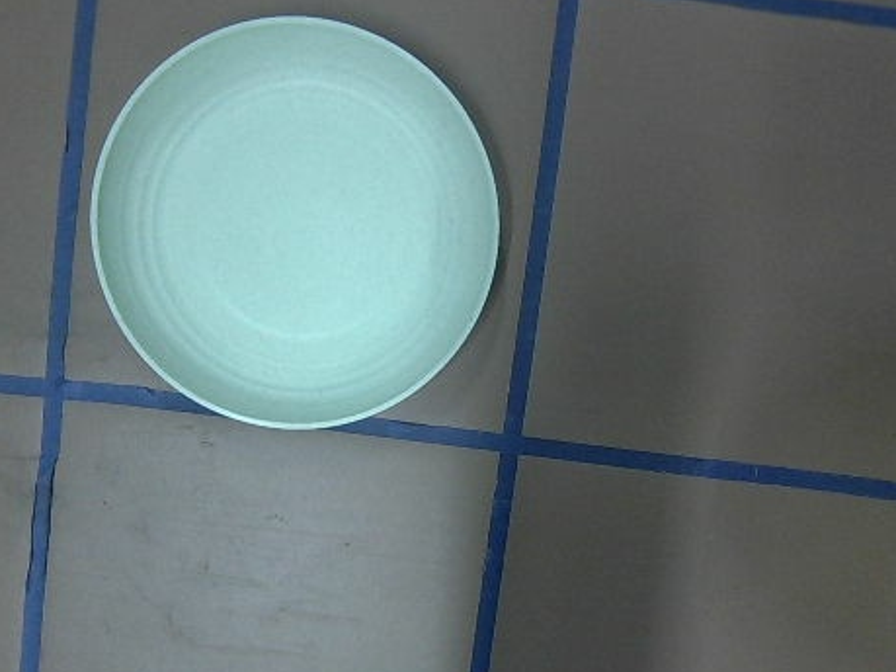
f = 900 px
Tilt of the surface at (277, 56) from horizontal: 45°
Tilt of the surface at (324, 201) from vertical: 90°
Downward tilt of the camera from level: 88°
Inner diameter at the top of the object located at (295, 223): 191 millimetres
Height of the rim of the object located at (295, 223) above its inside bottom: 22 millimetres
